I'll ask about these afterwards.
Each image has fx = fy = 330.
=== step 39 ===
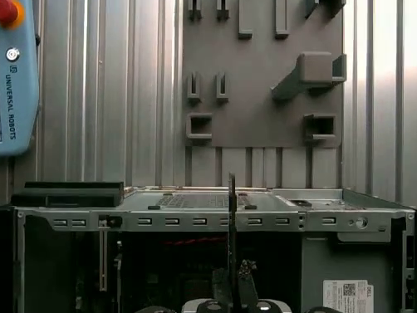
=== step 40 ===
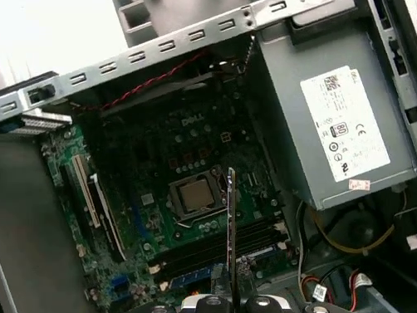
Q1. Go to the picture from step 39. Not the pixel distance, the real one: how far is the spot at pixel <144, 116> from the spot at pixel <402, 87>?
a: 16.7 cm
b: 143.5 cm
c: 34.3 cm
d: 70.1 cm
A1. c

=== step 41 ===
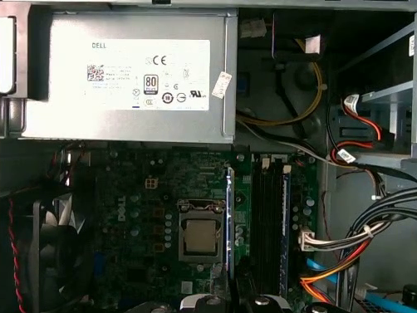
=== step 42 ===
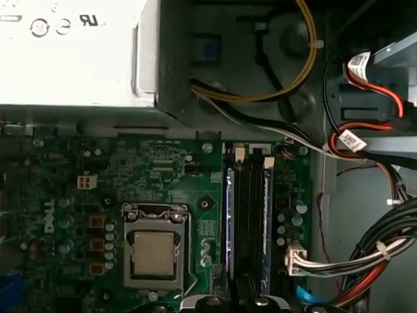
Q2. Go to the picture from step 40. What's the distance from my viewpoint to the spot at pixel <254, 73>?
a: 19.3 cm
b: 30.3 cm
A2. b

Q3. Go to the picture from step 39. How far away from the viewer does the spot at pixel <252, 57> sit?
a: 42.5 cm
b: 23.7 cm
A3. a

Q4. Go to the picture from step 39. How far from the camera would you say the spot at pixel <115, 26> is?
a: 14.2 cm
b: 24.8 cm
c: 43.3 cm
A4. c

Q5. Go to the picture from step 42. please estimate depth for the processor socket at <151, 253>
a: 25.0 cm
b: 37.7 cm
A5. a

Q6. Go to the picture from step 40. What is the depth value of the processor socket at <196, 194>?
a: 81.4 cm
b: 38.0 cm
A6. b

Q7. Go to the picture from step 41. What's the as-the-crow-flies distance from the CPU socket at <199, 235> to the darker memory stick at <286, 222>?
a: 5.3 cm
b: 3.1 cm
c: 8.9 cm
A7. c

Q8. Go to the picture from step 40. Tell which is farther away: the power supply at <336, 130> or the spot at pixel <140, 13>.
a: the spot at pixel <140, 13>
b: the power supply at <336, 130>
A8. a

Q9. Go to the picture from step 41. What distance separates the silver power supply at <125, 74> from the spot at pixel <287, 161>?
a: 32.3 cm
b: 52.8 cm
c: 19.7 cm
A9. c

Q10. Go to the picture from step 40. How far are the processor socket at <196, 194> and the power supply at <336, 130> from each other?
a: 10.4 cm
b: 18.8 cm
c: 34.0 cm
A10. b

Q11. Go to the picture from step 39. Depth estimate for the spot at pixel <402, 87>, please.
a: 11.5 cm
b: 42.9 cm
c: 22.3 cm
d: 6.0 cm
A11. b

